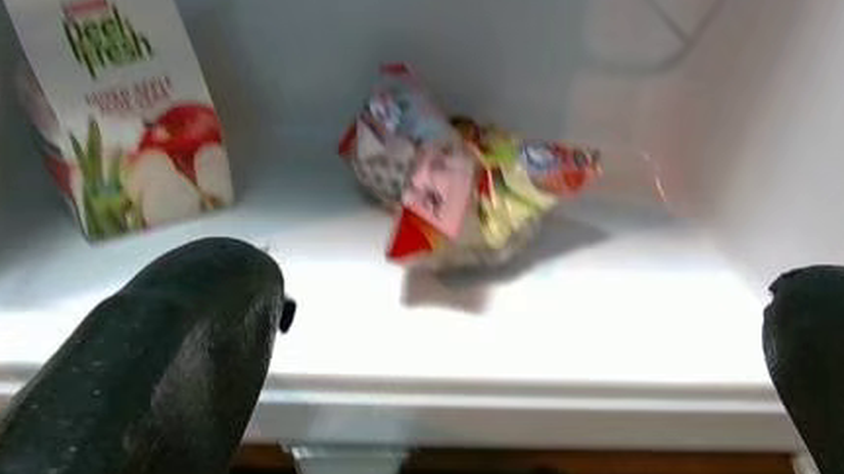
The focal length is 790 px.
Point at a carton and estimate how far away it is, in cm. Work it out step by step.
Pixel: (124, 93)
Edges: (31, 116), (199, 61)
Apparent size = √((199 − 31)² + (116 − 61)²) = 177 px
Real size ≈ 7.2 cm
Depth = focal length × real size ÷ apparent size = 790 × 7.2 ÷ 177 = 32.1 cm
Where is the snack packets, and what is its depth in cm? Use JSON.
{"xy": [465, 187], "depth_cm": 32.5}
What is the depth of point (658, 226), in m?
0.396
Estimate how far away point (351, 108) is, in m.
0.435
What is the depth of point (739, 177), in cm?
36.4
